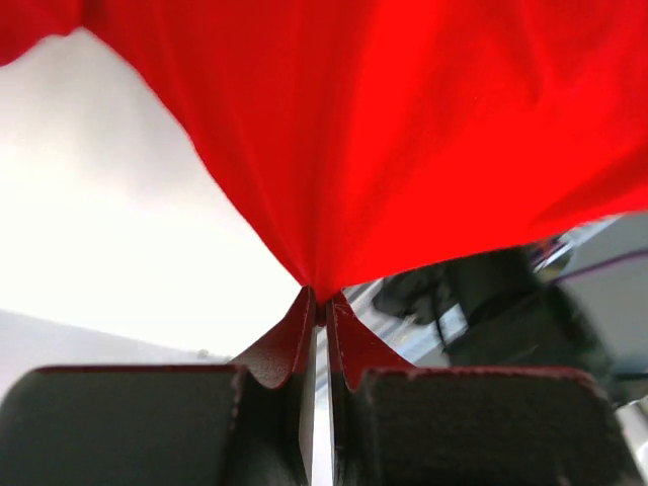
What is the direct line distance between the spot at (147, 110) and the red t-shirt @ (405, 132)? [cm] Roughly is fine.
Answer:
14 cm.
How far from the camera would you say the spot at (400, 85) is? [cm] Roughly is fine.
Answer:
17 cm.
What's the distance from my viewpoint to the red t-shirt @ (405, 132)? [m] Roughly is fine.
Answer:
0.18 m.
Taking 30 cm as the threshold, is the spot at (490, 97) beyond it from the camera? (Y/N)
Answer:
N.
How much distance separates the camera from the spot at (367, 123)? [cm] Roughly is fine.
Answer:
17 cm.
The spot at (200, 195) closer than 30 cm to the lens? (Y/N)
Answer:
Y.
